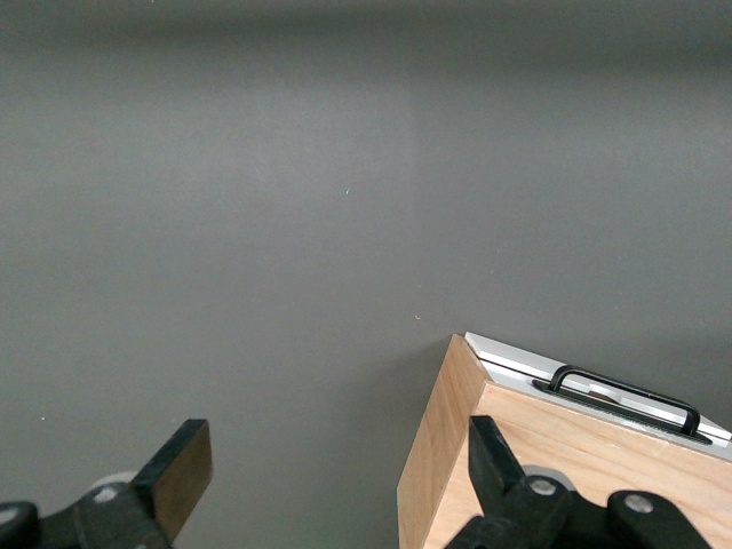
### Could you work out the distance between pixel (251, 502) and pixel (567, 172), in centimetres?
68.0 centimetres

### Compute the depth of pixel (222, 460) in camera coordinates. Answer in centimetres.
67.7 centimetres

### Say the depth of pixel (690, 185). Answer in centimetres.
60.8 centimetres

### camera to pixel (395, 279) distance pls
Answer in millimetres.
637 millimetres

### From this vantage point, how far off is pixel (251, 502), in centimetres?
68.4 centimetres

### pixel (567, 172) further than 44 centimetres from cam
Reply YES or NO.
YES

